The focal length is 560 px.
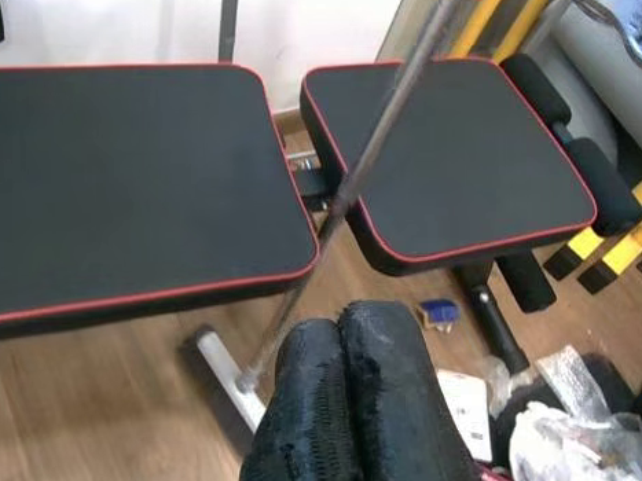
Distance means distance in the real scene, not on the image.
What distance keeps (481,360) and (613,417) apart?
0.872 feet

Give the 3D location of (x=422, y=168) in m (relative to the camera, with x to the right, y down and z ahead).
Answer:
(0.114, -0.080, 0.619)

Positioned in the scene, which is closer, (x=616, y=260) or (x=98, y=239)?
(x=98, y=239)

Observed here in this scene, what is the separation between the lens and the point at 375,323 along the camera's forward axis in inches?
3.45

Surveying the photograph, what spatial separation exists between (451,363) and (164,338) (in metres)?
0.521

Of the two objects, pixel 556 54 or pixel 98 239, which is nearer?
pixel 98 239

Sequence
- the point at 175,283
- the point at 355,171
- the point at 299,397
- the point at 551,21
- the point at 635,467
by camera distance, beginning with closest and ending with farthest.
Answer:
the point at 299,397, the point at 175,283, the point at 355,171, the point at 635,467, the point at 551,21

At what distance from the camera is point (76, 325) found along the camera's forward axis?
1.500 feet

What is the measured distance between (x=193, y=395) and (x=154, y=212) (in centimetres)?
44.9

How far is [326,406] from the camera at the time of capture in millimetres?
73

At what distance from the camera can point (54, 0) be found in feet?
2.433

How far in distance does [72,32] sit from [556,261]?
1.028 meters

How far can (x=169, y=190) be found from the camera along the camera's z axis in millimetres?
529

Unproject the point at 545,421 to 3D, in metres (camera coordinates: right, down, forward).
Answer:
(0.390, 0.315, 0.965)

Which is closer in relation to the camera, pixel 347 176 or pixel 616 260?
pixel 347 176

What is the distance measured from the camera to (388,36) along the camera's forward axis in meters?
1.196

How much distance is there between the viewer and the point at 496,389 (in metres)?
1.018

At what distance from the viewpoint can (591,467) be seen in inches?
36.46

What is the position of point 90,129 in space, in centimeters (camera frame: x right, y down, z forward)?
(-22.6, -10.8, 54.0)

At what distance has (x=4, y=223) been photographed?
0.464m

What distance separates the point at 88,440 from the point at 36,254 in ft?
1.464

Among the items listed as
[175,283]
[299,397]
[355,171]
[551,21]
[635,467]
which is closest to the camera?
[299,397]

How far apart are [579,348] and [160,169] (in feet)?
3.188
